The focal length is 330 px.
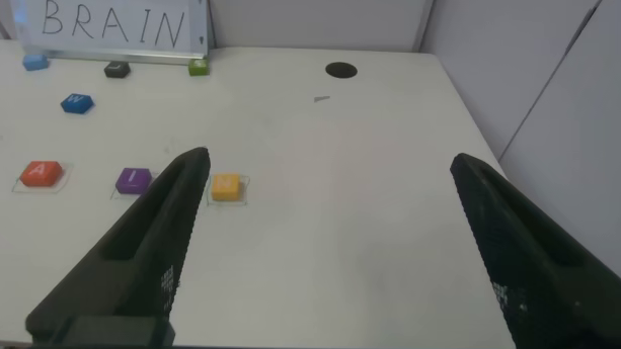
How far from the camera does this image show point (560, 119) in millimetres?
380

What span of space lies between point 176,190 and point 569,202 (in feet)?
1.39

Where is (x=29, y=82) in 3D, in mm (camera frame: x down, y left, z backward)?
(-153, 466, -533)

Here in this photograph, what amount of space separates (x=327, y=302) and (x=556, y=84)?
0.36 m

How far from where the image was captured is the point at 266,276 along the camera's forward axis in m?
0.32

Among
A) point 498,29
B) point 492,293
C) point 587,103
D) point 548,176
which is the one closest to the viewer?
point 492,293

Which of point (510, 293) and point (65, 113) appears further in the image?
point (65, 113)

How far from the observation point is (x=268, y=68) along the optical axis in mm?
601

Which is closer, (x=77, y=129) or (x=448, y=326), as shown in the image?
(x=448, y=326)

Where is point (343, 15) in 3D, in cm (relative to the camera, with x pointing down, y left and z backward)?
(-30.2, -6.3, -62.4)

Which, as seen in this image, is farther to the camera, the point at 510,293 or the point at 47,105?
the point at 47,105

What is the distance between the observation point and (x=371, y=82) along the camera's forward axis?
58.6cm

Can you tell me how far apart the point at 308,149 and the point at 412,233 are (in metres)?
0.18

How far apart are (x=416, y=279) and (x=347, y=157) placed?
18.4 cm

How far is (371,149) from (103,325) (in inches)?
16.74

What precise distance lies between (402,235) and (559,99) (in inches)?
9.51

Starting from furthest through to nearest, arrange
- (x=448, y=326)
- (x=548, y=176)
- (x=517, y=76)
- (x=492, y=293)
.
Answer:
(x=517, y=76)
(x=548, y=176)
(x=492, y=293)
(x=448, y=326)

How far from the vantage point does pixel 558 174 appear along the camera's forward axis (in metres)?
0.38

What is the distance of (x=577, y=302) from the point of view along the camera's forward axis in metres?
0.07

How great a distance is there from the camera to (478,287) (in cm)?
32.5

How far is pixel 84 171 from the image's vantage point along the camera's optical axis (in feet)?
1.32

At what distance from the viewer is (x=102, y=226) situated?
351 mm

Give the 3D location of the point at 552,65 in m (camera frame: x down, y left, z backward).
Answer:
(-0.129, -0.286, -0.390)
